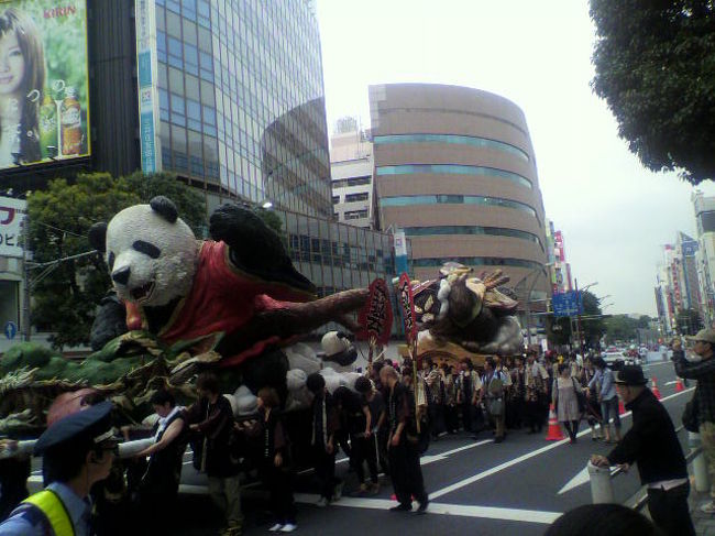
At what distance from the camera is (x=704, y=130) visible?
1091 cm

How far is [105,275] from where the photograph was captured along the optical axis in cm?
1905

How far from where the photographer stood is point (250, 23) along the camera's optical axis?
4034 centimetres

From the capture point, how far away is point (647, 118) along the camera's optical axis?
456 inches

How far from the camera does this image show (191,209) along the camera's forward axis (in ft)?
72.4

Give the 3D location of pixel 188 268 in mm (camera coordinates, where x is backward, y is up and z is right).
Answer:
(-7684, 0, -2065)

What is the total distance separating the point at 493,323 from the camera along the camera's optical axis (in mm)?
19000

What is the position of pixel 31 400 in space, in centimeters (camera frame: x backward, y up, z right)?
(-595, -125, -309)

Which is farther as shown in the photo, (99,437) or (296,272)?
(296,272)

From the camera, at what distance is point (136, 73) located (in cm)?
3136

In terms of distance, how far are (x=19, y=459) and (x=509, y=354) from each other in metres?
15.6

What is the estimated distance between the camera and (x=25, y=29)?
31125 millimetres

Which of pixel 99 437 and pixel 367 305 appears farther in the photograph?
pixel 367 305

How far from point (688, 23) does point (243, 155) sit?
28.9m

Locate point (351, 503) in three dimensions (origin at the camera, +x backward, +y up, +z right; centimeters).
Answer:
(-769, -288, -7)

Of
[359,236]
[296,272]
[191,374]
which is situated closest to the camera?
[191,374]

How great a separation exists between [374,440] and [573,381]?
4.62 metres

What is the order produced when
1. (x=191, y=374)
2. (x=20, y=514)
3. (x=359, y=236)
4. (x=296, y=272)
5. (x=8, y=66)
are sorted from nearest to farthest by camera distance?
(x=20, y=514) < (x=191, y=374) < (x=296, y=272) < (x=8, y=66) < (x=359, y=236)

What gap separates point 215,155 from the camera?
33406 millimetres

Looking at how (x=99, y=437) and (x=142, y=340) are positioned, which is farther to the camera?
(x=142, y=340)

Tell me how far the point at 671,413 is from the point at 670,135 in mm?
6750

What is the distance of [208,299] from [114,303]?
4.81 ft

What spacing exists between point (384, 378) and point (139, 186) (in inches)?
650
